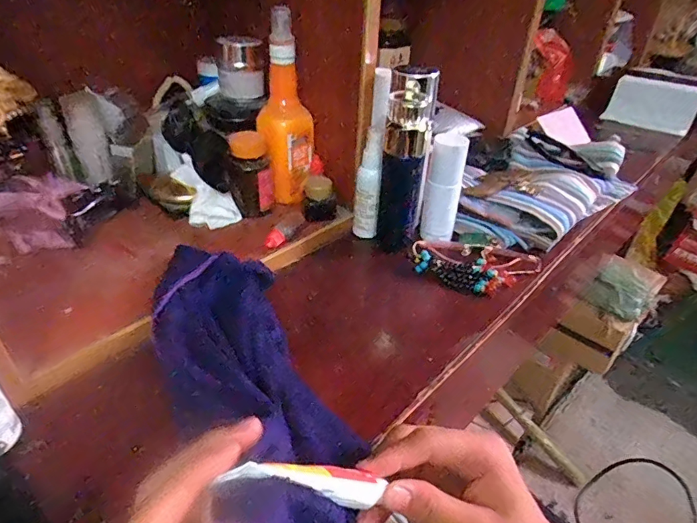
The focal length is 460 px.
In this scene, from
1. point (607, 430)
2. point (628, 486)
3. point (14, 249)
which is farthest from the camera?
point (607, 430)

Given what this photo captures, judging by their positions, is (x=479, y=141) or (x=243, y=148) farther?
(x=479, y=141)

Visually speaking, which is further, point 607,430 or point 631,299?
point 607,430

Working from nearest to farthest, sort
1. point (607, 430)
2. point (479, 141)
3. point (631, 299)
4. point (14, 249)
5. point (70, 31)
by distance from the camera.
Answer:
point (14, 249) → point (70, 31) → point (479, 141) → point (631, 299) → point (607, 430)

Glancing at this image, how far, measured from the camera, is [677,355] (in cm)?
130.2

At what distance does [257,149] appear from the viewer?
0.52m

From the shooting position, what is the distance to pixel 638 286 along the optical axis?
96.1 centimetres

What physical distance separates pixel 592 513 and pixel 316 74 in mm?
1082

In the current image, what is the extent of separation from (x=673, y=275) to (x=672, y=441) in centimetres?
52.9

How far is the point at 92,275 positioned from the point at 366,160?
0.29 metres

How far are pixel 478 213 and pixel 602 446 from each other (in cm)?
96.6

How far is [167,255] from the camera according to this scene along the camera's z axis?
460mm

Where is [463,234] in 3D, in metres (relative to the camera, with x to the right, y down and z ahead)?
(0.136, -0.032, 0.540)

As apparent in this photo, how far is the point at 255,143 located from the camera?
20.45 inches

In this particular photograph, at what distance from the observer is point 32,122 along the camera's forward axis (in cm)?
49.0

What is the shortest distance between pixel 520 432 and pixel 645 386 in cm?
52.2

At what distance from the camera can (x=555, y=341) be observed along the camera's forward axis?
1.05m

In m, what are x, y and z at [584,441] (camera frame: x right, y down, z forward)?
(0.606, 0.461, 1.175)

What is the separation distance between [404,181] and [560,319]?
720 millimetres

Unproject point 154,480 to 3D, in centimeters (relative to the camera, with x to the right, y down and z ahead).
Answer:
(-8.6, 9.7, 20.3)

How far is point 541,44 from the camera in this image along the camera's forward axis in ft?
2.80

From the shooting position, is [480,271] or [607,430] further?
[607,430]

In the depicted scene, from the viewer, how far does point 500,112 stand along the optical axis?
2.445 feet
